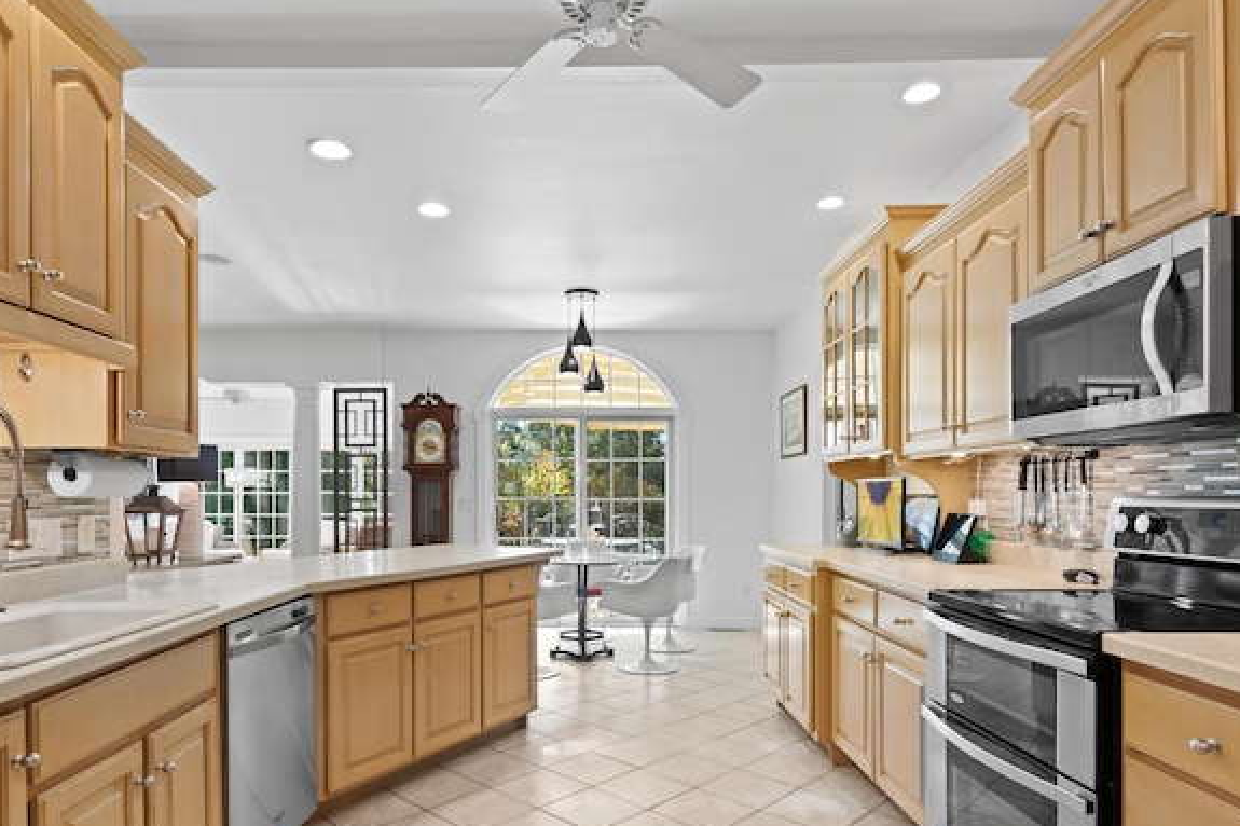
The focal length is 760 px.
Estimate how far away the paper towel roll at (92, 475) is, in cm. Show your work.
Edges: (46, 474), (152, 477)
Real size: about 30.6 cm
Size in pixels = sqrt((152 - 46)^2 + (477 - 474)^2) = 106 px
Distance = focal length * real size / size in pixels = 760 * 30.6 / 106 = 219.4 cm
